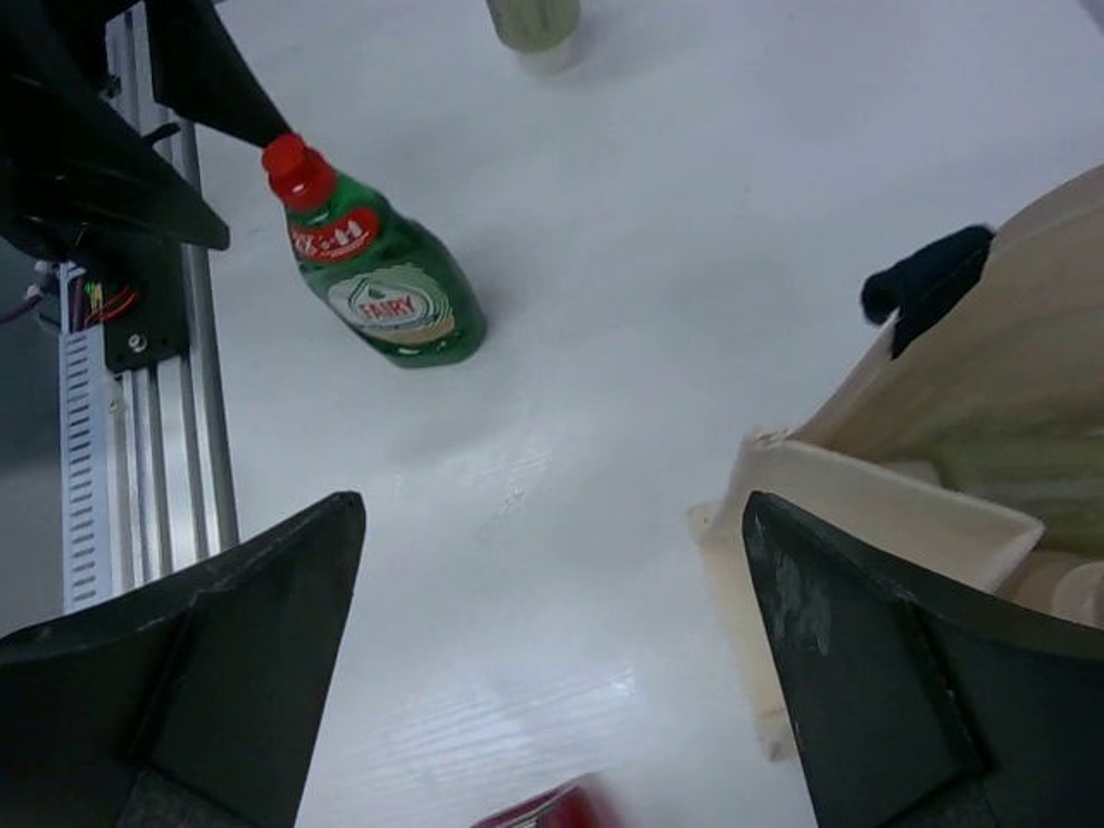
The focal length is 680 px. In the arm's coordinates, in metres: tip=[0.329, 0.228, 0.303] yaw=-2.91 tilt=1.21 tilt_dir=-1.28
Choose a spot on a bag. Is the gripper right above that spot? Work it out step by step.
Bag: pixel (1018, 328)
Where the gripper would land: (629, 604)
Gap right in the image ~ 0.180 m
Gap up in the image ~ 0.100 m
Image right, in the arm's axes = (cos(yaw), sin(yaw)) = (cos(-2.91), sin(-2.91)) = (-0.973, -0.230)
Image up, in the arm's axes = (-sin(yaw), cos(yaw)) = (0.230, -0.973)
Move = gap right * image right + gap up * image up = 0.180 * (-0.973, -0.230) + 0.100 * (0.230, -0.973) = (-0.152, -0.139) m
Goal = tip + move = (0.329, 0.228) + (-0.152, -0.139) = (0.177, 0.089) m
Length of the move = sqrt((-0.152)**2 + (-0.139)**2) = 0.206 m
Lined up (within 0.02 m)? 0.206 >= 0.02, so no
